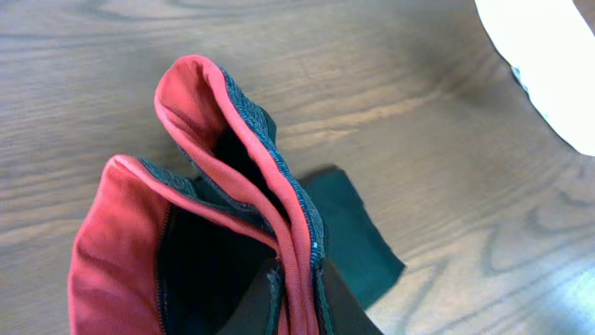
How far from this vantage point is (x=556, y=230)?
1.275 feet

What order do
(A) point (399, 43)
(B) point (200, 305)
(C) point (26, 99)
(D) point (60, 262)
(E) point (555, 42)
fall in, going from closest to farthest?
1. (B) point (200, 305)
2. (D) point (60, 262)
3. (C) point (26, 99)
4. (A) point (399, 43)
5. (E) point (555, 42)

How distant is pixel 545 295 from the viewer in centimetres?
35.6

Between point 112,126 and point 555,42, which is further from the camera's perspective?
point 555,42

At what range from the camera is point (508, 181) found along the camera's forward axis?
39.7 centimetres

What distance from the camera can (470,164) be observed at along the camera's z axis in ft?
1.290

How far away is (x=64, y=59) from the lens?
323mm

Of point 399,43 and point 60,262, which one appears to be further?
point 399,43

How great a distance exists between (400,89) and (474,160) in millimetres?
135

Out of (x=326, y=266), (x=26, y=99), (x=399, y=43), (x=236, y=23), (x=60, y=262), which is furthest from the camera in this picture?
(x=399, y=43)

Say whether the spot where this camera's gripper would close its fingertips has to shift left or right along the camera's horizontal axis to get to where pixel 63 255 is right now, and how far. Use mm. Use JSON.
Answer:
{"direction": "left", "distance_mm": 211}

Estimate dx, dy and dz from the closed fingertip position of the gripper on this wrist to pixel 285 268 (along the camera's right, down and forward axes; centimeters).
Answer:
(-0.3, -0.6, -1.1)

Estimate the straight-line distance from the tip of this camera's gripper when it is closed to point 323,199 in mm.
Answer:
213

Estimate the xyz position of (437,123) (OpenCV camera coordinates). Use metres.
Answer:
(0.184, -0.060, 0.403)

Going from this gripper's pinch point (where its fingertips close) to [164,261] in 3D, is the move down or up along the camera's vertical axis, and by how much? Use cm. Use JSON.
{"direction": "down", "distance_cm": 3.8}

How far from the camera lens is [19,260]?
0.851 ft

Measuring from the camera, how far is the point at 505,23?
48.3cm

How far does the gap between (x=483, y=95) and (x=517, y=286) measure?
259mm

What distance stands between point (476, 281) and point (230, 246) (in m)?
0.283

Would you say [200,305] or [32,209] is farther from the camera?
[32,209]

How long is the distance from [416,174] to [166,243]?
0.286 meters

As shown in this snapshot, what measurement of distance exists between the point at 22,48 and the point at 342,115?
357 mm

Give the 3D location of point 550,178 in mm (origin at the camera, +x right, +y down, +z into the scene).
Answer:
(348, 14, 415)

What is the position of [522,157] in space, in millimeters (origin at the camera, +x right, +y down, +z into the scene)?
(310, -14, 415)

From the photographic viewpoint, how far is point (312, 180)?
1.064 ft

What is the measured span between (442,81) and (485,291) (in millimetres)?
279

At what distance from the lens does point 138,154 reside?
30.9 centimetres
